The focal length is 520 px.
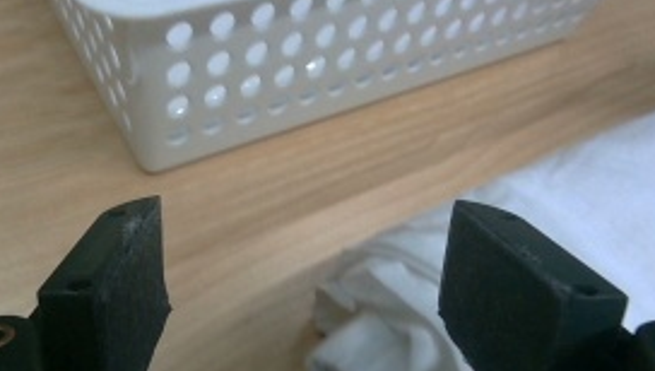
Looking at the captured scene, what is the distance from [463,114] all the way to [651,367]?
218 mm

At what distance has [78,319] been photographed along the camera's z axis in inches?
2.54

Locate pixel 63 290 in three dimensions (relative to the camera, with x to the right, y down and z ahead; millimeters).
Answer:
(-35, 14, 65)

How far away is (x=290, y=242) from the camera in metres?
0.20

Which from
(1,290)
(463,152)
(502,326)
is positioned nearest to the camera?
(502,326)

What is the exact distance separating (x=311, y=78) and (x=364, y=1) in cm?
3.5

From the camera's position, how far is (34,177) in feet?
0.64

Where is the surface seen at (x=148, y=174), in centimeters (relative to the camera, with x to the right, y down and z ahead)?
(-7.4, -0.5, 20.9)

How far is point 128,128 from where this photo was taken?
0.20 meters

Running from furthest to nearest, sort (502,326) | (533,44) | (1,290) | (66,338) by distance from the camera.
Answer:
(533,44)
(1,290)
(502,326)
(66,338)

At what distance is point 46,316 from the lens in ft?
0.21

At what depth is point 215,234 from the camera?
199 mm

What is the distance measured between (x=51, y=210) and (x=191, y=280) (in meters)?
0.06

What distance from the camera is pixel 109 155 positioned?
8.30 inches

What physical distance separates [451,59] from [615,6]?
0.17 m

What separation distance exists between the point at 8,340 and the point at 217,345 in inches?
4.64

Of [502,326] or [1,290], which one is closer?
[502,326]

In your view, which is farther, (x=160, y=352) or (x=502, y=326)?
(x=160, y=352)

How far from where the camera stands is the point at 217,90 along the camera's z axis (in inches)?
7.56

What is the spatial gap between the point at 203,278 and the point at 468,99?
0.555 feet

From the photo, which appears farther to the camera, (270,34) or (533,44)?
(533,44)

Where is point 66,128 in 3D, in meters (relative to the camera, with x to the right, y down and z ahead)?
(-0.112, -0.025, 0.214)

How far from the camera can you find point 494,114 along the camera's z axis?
0.916 ft
